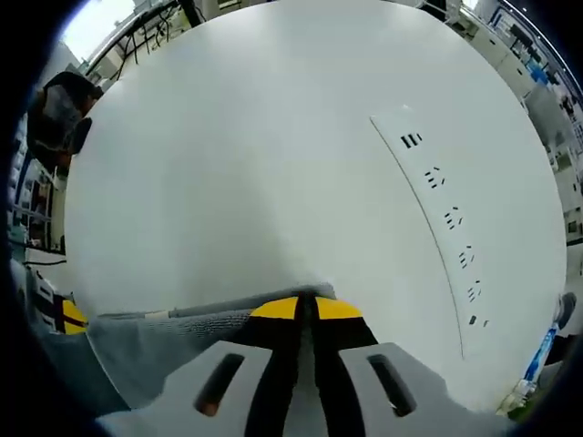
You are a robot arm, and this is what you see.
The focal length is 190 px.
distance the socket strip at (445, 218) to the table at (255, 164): 17.6 centimeters.
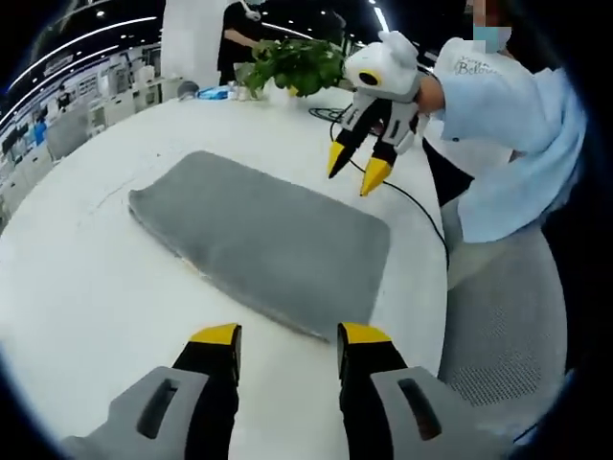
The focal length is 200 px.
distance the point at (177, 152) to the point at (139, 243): 24.4 centimeters.
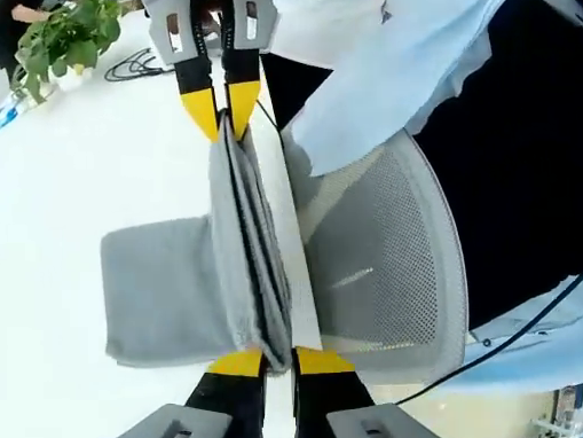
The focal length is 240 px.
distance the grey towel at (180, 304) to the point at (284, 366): 20.8 centimeters.
